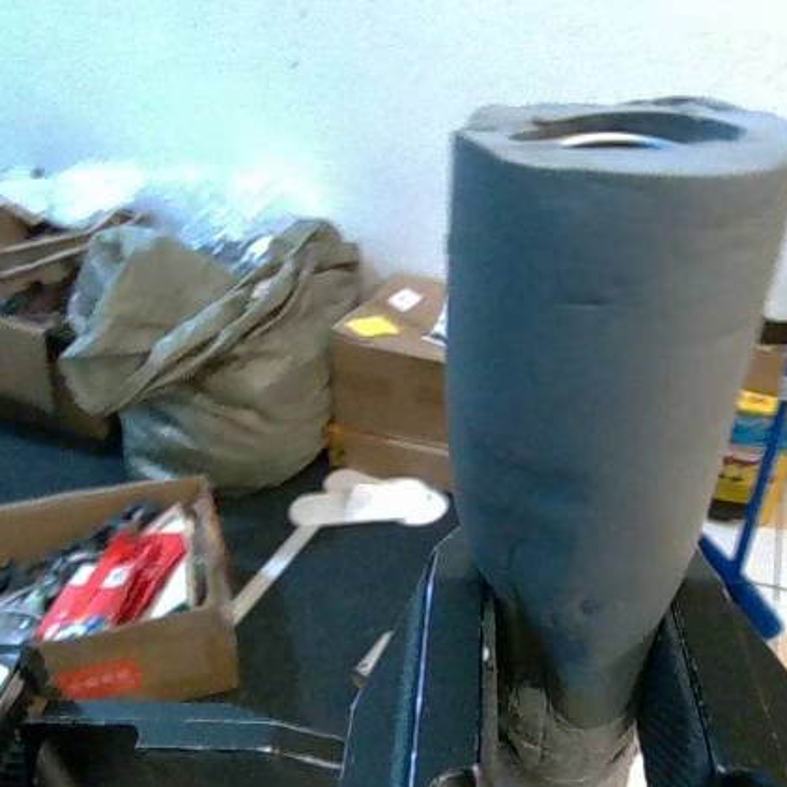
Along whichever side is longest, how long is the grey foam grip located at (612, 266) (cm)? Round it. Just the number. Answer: 5
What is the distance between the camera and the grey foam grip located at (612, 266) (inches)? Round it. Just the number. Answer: 2
